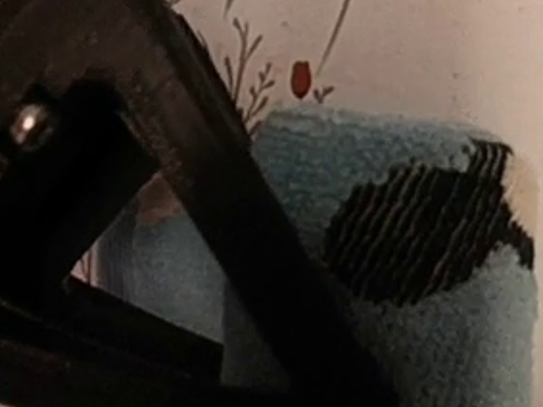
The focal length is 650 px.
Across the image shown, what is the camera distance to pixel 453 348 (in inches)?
3.60

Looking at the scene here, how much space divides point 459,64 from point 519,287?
0.048m

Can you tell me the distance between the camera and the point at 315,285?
82 millimetres

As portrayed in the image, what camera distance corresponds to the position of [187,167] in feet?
0.251

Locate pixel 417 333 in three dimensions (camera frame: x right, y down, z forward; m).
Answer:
(0.021, 0.019, 0.092)

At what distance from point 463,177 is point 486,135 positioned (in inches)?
1.11

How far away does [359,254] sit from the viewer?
0.095m

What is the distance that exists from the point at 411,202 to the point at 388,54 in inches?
1.86

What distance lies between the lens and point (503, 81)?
117 millimetres

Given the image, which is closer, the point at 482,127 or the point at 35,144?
the point at 35,144

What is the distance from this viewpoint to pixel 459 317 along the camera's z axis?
9.2cm

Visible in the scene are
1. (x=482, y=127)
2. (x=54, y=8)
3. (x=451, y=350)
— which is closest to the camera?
(x=54, y=8)

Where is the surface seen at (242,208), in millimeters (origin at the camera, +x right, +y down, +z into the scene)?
(-3, 1, 79)

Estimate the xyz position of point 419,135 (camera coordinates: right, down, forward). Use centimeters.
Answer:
(2.2, -1.0, 9.7)

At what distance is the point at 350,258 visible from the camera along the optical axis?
96 millimetres

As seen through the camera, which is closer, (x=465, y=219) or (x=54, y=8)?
(x=54, y=8)

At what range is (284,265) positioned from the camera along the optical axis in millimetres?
81

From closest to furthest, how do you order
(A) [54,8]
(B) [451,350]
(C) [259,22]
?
(A) [54,8]
(B) [451,350]
(C) [259,22]

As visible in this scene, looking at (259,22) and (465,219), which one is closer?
(465,219)

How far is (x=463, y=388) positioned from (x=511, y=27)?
0.227 feet

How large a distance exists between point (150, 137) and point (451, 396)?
2.20 inches

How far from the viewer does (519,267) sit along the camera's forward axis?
95 millimetres
